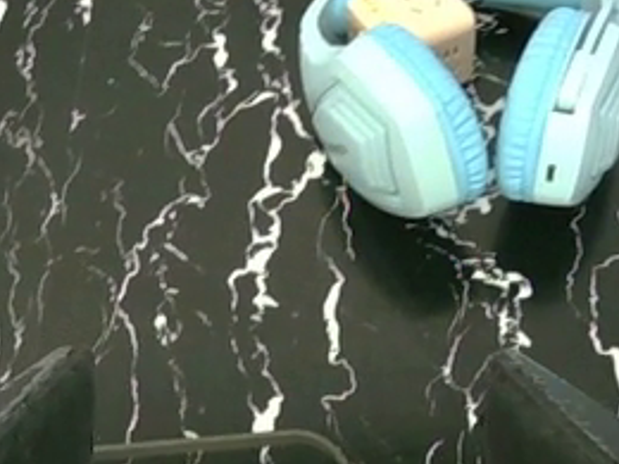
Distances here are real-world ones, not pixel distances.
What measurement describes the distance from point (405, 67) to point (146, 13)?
10.08 inches

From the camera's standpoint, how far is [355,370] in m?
0.477

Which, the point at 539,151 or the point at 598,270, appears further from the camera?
the point at 598,270

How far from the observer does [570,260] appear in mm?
501

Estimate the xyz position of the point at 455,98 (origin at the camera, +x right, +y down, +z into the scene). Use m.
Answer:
(0.070, -0.063, 0.448)

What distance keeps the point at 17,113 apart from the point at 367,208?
0.241 m

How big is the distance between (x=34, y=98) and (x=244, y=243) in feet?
0.617

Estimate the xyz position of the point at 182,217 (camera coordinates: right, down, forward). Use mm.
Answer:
(-74, -8, 541)

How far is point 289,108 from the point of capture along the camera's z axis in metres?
0.579

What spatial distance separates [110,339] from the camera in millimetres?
501

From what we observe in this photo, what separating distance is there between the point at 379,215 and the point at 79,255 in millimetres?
173

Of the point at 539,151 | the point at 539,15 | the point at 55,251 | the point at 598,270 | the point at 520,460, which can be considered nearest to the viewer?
the point at 520,460

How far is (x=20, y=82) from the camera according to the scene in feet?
2.022

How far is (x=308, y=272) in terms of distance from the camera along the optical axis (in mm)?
512

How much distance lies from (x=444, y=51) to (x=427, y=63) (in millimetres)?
84

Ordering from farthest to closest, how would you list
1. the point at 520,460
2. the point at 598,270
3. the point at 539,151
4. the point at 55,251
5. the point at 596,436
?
1. the point at 55,251
2. the point at 598,270
3. the point at 539,151
4. the point at 520,460
5. the point at 596,436

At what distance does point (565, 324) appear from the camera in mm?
480

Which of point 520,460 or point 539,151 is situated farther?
point 539,151

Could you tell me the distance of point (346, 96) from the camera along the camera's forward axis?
0.470 m

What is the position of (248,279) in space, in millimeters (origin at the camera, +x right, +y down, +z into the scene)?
(-34, 26, 513)

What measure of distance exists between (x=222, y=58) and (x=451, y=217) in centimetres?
19.2

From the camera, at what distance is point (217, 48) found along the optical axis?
614 mm

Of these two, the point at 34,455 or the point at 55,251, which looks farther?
the point at 55,251
